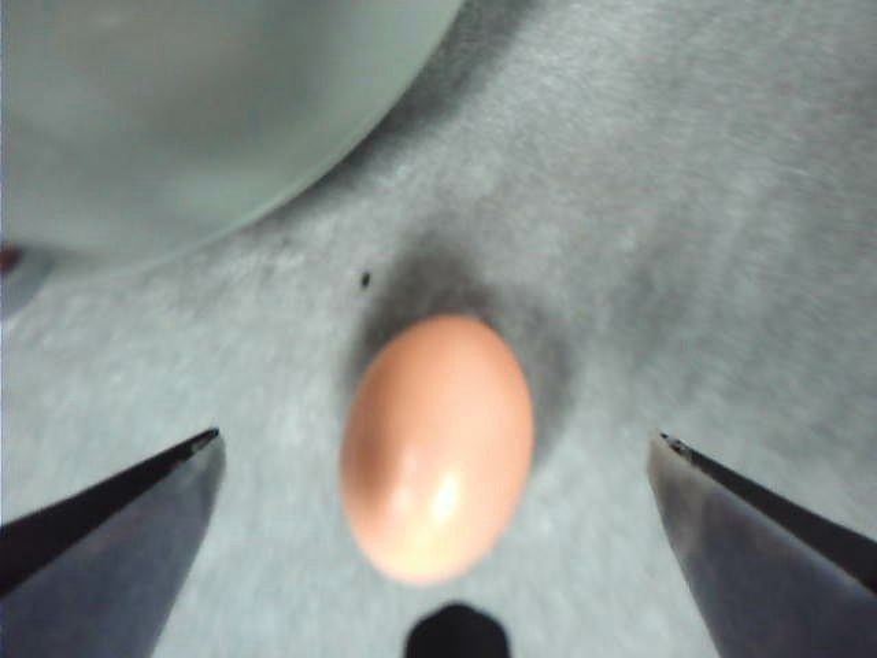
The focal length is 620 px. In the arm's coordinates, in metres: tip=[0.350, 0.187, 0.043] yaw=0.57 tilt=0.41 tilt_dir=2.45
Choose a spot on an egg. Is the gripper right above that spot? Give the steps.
Egg: pixel (435, 447)
Spot straight below the gripper: (448, 446)
Gap right in the image ≈ -0.002 m
Gap up in the image ≈ 0.000 m
Image right, in the arm's axes = (cos(yaw), sin(yaw)) = (cos(0.57), sin(0.57)) = (0.842, 0.540)
Image up, in the arm's axes = (-sin(yaw), cos(yaw)) = (-0.540, 0.842)
Move = gap right × image right + gap up × image up = -0.002 × (0.842, 0.540) + 0.000 × (-0.540, 0.842) = (-0.002, -0.001) m
Target = tip + move = (0.350, 0.187) + (-0.002, -0.001) = (0.348, 0.186) m
Length of the move = √((-0.002)² + (-0.001)²) = 0.002 m
Lined up (within 0.02 m)? 0.002 < 0.02, so yes
